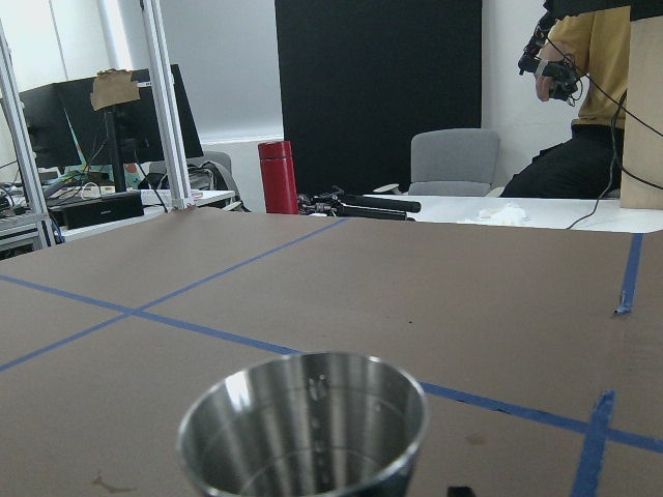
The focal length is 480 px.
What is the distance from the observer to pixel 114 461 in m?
0.264

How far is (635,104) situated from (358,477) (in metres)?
1.176

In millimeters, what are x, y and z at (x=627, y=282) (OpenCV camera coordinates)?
(264, 28, 430)

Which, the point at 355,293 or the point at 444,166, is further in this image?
the point at 444,166

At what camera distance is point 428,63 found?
7.853 ft

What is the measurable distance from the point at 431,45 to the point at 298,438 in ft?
8.321

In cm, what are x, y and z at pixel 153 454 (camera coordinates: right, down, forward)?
(-9.9, 11.2, 26.6)

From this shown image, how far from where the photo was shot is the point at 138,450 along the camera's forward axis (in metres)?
0.270

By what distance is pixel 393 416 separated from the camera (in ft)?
0.343

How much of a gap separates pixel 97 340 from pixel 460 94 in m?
2.279

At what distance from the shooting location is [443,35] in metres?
2.325

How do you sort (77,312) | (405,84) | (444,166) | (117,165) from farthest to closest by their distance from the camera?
(405,84) > (444,166) > (117,165) > (77,312)

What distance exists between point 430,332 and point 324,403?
0.274 m

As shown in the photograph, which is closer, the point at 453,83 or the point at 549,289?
the point at 549,289

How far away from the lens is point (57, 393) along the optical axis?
33.8 cm

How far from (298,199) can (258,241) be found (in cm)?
33.8

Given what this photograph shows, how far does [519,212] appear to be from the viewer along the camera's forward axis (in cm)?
106.4

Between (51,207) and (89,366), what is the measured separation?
132.7cm

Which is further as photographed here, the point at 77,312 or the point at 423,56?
the point at 423,56

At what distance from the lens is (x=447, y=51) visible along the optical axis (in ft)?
7.675

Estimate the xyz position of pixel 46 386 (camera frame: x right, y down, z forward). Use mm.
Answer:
(-208, 99, 349)

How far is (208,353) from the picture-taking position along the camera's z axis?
37.5 centimetres

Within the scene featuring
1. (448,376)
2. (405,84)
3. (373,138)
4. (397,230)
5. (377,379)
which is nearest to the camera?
(377,379)
